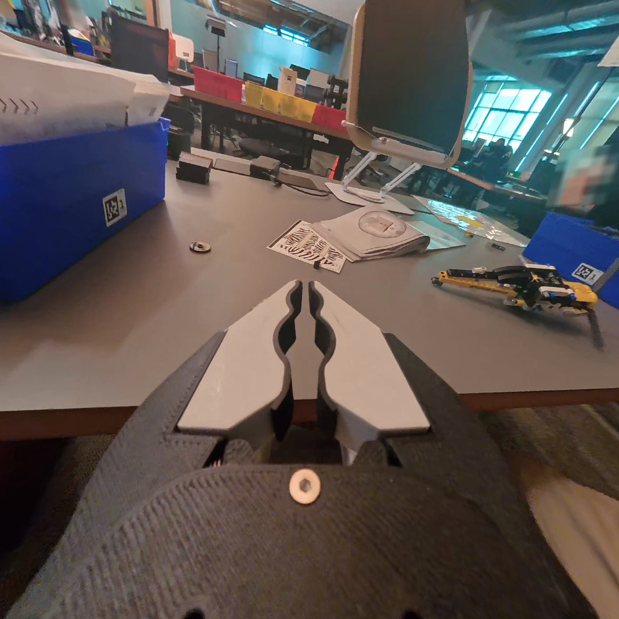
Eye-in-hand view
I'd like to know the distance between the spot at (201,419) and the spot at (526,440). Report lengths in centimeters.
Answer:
150.0cm
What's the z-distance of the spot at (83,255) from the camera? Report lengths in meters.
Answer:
0.246m
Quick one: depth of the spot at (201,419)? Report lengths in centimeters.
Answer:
6.6cm
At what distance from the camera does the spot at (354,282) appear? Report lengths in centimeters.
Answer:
33.8cm
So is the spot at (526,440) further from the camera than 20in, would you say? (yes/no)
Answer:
yes
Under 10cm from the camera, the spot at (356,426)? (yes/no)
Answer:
yes
